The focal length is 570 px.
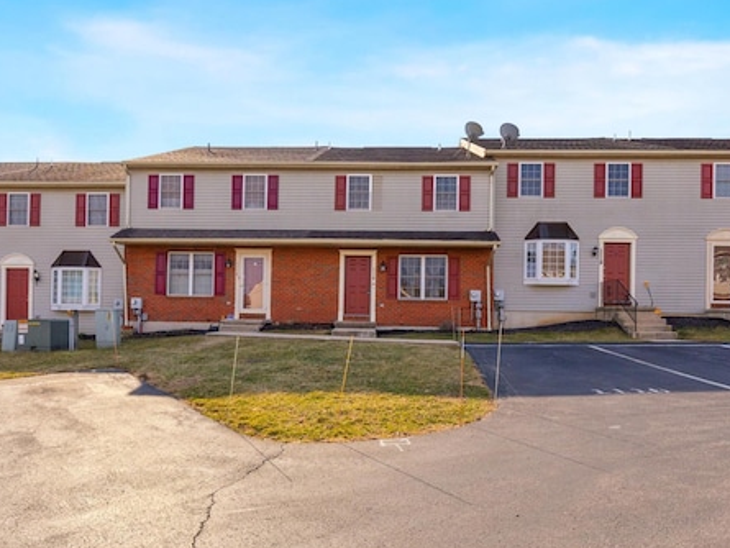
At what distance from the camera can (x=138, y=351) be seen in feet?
50.9

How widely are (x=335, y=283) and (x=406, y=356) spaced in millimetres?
7567

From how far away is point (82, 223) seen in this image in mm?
22210

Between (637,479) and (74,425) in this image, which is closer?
(637,479)

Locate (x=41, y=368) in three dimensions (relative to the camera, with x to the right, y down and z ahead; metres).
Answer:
(-7.69, 2.24, 13.51)

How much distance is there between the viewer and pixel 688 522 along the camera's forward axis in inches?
180

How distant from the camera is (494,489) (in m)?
5.37

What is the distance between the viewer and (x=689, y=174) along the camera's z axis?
68.9 ft

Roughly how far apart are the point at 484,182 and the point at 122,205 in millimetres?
13873

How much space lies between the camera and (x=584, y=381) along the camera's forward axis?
10.9m

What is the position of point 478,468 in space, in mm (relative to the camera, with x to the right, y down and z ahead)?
(1174, 2022, 6008)

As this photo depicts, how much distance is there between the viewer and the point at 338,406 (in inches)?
344

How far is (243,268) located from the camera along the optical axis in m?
20.7

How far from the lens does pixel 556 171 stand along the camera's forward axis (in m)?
21.2

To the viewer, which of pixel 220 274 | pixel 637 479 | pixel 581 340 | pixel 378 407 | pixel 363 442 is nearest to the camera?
pixel 637 479

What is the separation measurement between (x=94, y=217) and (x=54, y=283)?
2939mm

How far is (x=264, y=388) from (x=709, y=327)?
53.6ft

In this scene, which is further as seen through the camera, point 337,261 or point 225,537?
point 337,261

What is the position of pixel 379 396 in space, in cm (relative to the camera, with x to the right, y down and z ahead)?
(24, 201, 944)

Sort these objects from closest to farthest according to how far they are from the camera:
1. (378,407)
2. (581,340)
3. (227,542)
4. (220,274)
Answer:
1. (227,542)
2. (378,407)
3. (581,340)
4. (220,274)

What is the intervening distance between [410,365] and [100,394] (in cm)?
605

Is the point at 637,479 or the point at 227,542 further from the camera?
the point at 637,479

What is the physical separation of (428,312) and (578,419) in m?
12.3
